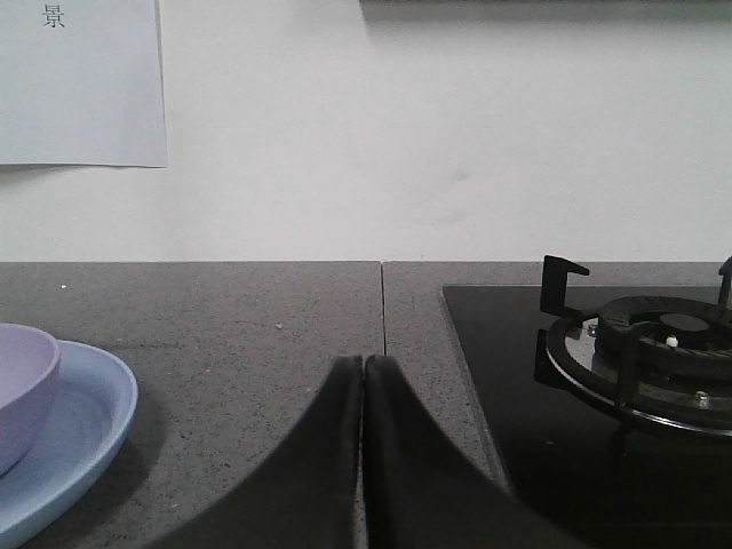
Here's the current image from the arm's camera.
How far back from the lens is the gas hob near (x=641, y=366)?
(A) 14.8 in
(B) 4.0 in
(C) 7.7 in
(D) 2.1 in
(A)
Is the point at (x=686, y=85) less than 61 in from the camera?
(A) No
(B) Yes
(B)
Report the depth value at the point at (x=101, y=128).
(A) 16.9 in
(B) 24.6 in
(B)
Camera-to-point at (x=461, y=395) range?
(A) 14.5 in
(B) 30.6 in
(A)
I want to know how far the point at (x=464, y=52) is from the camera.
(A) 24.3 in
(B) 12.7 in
(A)
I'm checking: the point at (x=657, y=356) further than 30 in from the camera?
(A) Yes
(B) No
(B)
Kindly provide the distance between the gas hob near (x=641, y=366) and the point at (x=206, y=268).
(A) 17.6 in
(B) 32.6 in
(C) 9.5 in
(A)
